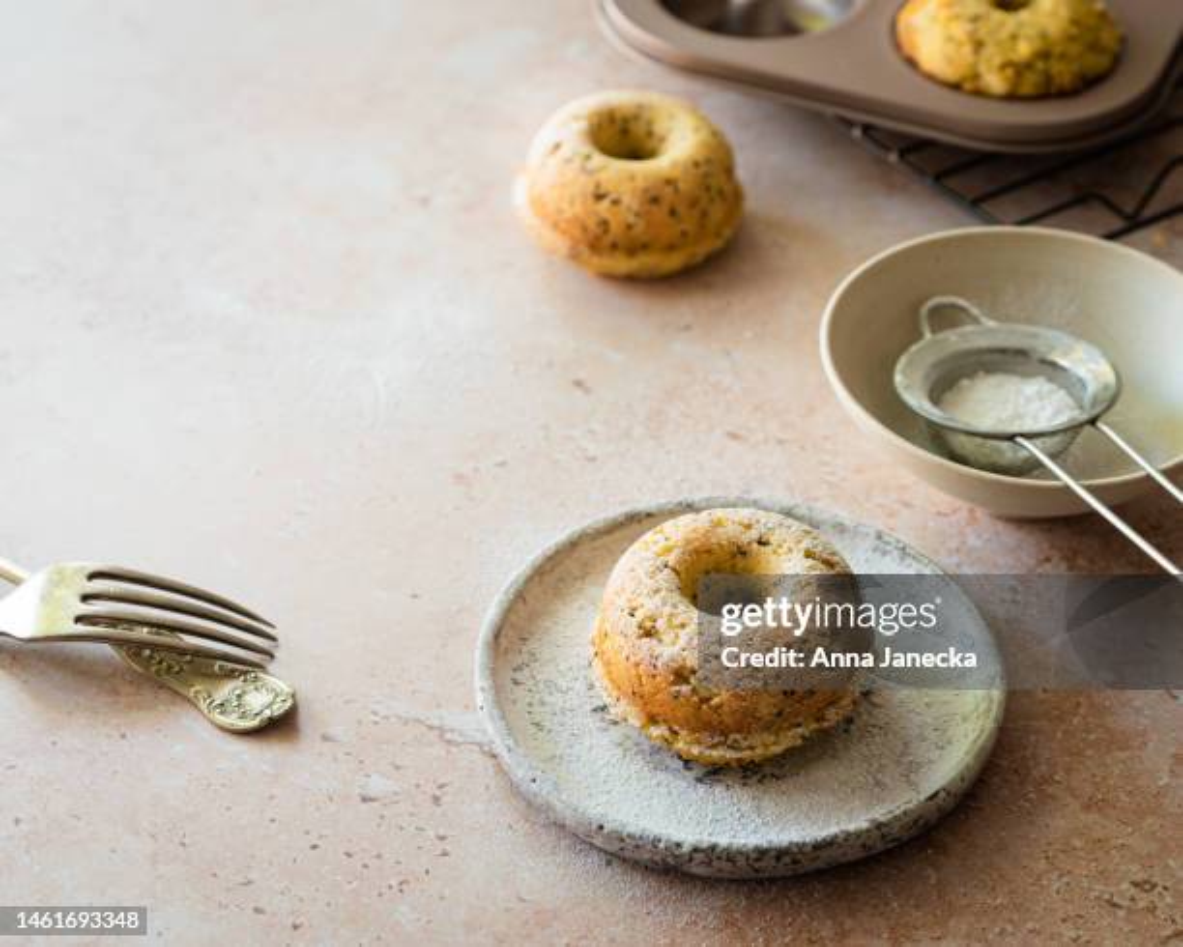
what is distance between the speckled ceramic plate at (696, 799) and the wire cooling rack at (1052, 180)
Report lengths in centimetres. 37.6 cm
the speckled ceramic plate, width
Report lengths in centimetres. 14.4 cm
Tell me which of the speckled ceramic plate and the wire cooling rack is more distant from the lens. the wire cooling rack
